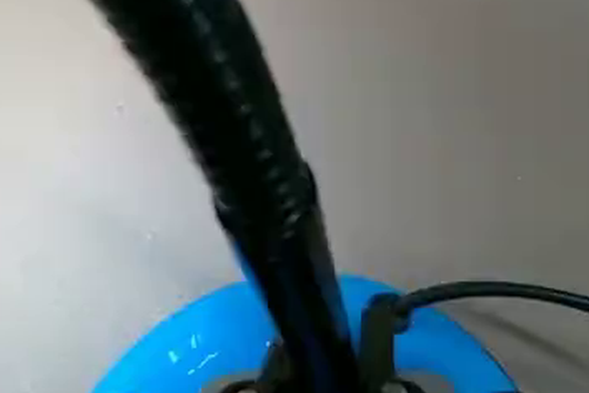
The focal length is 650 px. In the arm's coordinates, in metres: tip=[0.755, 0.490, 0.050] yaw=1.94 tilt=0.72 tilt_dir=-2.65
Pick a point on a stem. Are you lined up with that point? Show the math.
Stem: pixel (143, 9)
Spot straight below the gripper: (341, 336)
Offset right in the image ≈ 0.003 m
Offset up in the image ≈ -0.006 m (as if seen from straight overhead; perspective puts the point's pixel above the landing spot)
Image right, in the arm's axes = (cos(yaw), sin(yaw)) = (cos(1.94), sin(1.94)) = (-0.361, 0.933)
Image up, in the arm's axes = (-sin(yaw), cos(yaw)) = (-0.933, -0.361)
Move = offset right × image right + offset up × image up = 0.003 × (-0.361, 0.933) + (-0.006) × (-0.933, -0.361) = (0.005, 0.005) m
New position = tip + move = (0.755, 0.490) + (0.005, 0.005) = (0.760, 0.495) m
Length of the move = √(0.005² + 0.005²) = 0.007 m
Lined up (within 0.02 m)? 0.007 < 0.02, so yes
